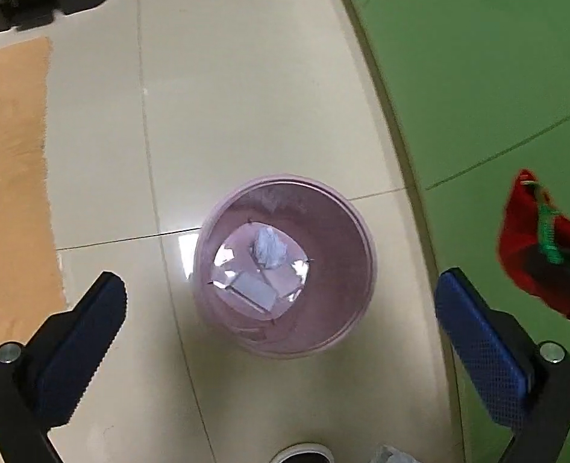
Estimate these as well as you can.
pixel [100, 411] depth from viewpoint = 51.9 cm.
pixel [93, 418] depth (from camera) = 51.4 cm.
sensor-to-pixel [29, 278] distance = 52.1 cm.
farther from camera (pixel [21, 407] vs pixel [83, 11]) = Pixel [83, 11].
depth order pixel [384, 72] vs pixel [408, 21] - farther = Pixel [384, 72].
